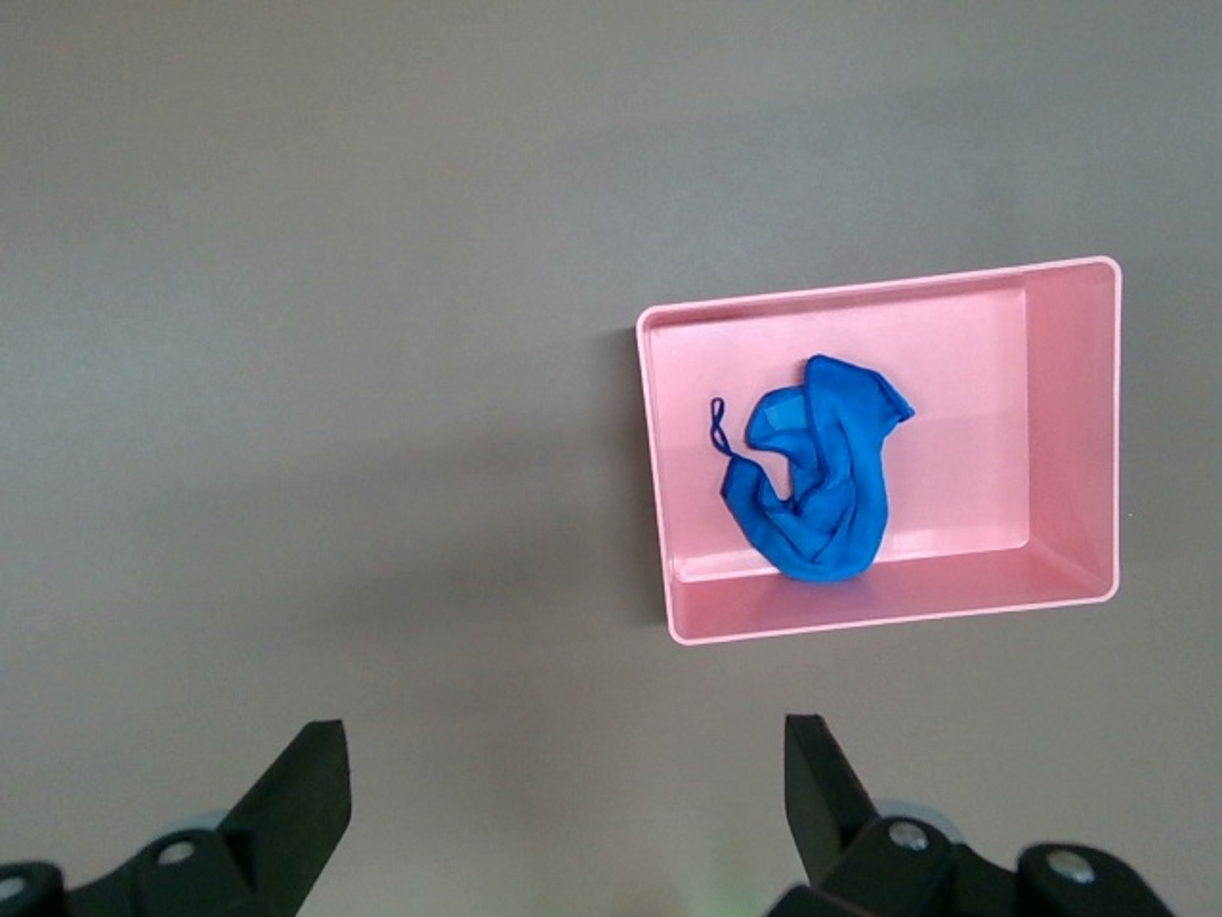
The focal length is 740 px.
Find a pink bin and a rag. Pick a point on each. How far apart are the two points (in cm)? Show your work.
Pink bin: at (1070, 421), depth ≈ 54.9 cm
Rag: at (818, 490), depth ≈ 58.0 cm
Difference in the image plane ≈ 18.9 cm
Depth difference = 58.0 − 54.9 = 3.1 cm
Distance = √(difference in the image plane² + depth difference²) = √(18.9² + 3.1²) = 19.2 cm
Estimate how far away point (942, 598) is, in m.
0.548
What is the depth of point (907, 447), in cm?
60.5
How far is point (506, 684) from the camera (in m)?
0.649
